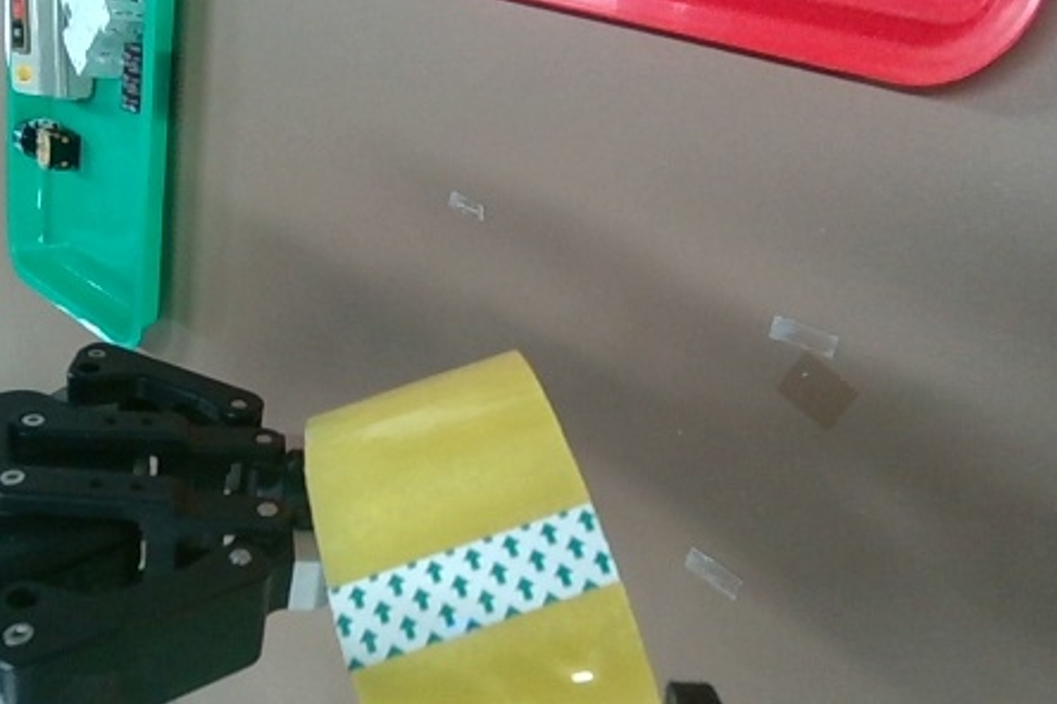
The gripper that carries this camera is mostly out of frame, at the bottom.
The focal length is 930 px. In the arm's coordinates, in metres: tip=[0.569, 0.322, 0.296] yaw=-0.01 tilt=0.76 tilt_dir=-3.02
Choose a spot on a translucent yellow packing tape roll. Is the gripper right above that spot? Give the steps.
Translucent yellow packing tape roll: pixel (486, 629)
Going straight down, the gripper lands at: (589, 592)
Error right in the picture ≈ -0.017 m
Error up in the picture ≈ -0.008 m
Picture right, in the arm's axes = (cos(yaw), sin(yaw)) = (cos(-0.01), sin(-0.01)) = (1.000, -0.010)
Picture up, in the arm's axes = (-sin(yaw), cos(yaw)) = (0.010, 1.000)
Move = error right × picture right + error up × picture up = -0.017 × (1.000, -0.010) + (-0.008) × (0.010, 1.000) = (-0.017, -0.008) m
New position = tip + move = (0.569, 0.322) + (-0.017, -0.008) = (0.552, 0.314) m
Length of the move = √((-0.017)² + (-0.008)²) = 0.019 m
Lined up (within 0.02 m)? 0.019 < 0.02, so yes
